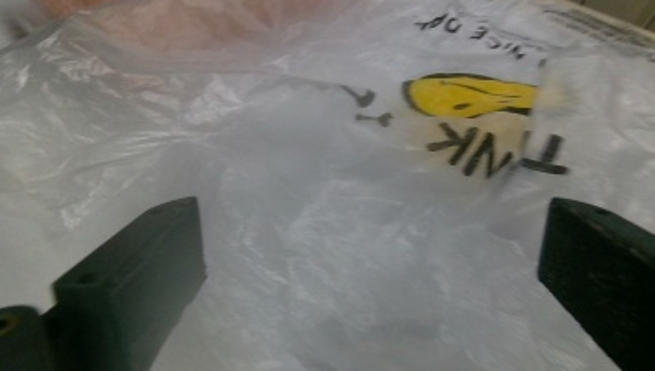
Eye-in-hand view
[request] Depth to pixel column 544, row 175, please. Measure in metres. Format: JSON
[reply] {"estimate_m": 0.219}
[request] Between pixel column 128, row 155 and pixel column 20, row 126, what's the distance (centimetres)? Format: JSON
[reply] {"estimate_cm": 8.4}
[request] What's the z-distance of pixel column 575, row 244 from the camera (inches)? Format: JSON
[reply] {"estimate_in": 3.1}
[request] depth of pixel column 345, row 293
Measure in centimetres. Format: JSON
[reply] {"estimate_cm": 19.0}
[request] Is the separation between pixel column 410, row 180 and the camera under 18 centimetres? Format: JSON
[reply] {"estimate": false}
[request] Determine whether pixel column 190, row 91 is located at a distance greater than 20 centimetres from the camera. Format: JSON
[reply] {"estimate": true}
